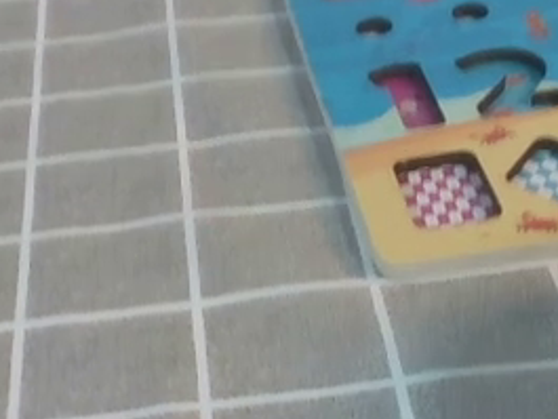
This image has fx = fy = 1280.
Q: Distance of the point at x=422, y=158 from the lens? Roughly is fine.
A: 381 millimetres
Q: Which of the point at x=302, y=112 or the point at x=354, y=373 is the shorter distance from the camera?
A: the point at x=354, y=373
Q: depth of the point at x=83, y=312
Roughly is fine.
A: 340 millimetres
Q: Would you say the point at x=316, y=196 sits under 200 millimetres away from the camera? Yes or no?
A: no
